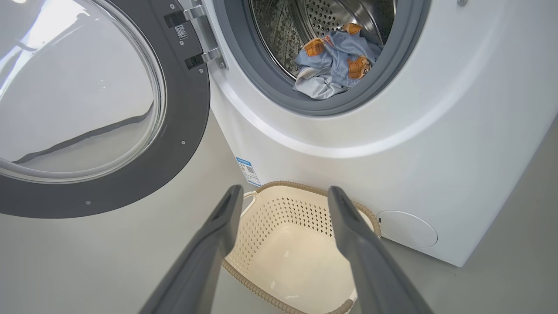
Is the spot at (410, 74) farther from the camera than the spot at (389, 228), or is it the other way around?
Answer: the spot at (389, 228)
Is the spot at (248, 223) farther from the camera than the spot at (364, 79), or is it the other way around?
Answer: the spot at (248, 223)
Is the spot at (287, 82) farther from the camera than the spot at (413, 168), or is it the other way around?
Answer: the spot at (287, 82)
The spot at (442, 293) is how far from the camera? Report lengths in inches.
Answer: 14.0 inches
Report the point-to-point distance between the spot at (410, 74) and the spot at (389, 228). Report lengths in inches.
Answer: 11.7 inches
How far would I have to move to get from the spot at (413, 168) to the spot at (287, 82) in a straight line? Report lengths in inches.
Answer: 10.7 inches
